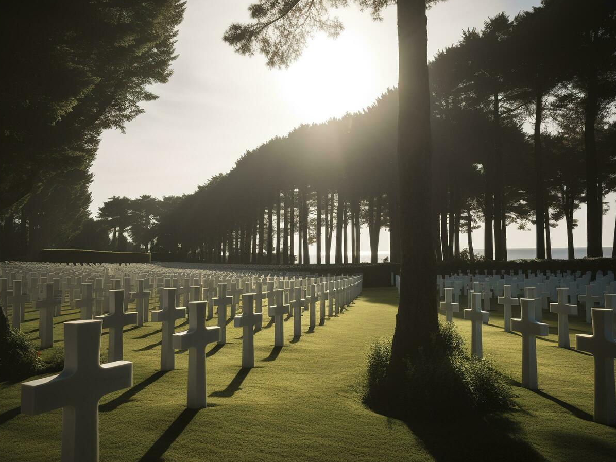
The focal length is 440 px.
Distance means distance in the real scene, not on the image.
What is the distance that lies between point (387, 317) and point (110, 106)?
13.1 m

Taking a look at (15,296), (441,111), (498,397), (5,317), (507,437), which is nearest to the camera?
(507,437)

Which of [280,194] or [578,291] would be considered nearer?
[578,291]

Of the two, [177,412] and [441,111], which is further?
[441,111]

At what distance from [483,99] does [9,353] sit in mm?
32795

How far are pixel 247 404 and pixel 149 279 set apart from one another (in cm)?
1016

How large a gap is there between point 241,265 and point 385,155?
58.8ft

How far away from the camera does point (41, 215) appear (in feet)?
176

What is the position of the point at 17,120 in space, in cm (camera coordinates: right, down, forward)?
(-846, -323, 1269)

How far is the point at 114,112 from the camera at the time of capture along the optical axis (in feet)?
56.8

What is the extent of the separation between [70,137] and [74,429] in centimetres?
1473

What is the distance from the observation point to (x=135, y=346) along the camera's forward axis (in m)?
7.10

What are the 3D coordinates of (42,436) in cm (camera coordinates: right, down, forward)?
(-213, 164, 350)

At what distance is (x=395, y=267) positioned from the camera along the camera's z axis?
29603mm

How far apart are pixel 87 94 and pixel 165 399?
13448 millimetres

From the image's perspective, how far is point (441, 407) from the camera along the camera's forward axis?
14.1ft

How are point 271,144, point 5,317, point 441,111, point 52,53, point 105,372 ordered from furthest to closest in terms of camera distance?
1. point 271,144
2. point 441,111
3. point 52,53
4. point 5,317
5. point 105,372

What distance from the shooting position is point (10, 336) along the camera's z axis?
5.60 meters

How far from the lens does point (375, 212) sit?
1826 inches

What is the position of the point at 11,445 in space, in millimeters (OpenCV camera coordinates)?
(-2254, 1629, 3315)

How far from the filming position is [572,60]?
22.5m

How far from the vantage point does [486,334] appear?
920cm
